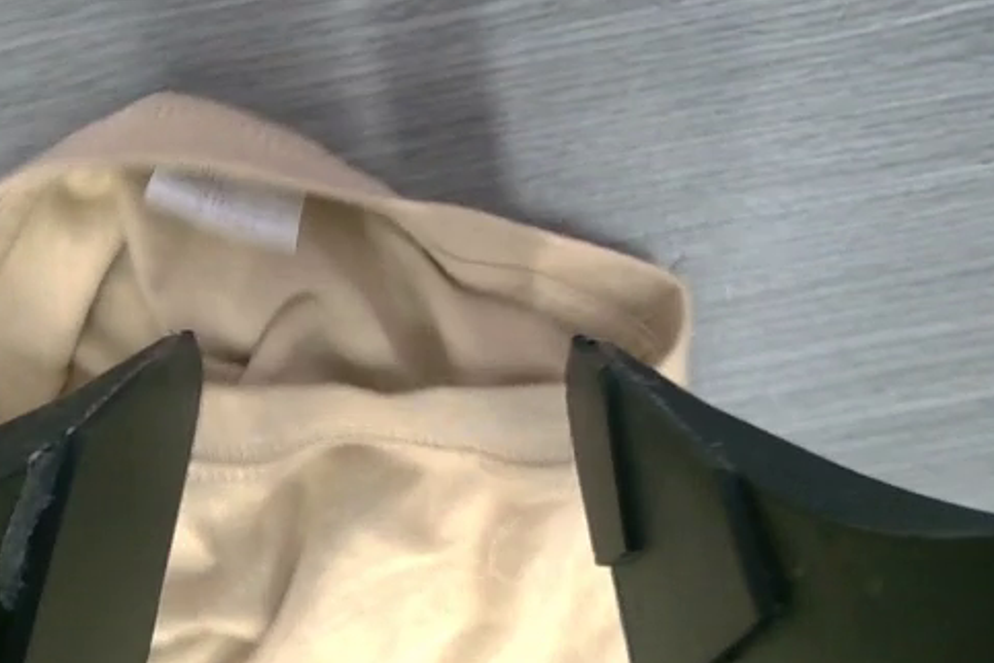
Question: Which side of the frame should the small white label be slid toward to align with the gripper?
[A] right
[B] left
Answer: A

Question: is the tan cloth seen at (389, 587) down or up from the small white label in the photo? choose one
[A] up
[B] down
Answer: B

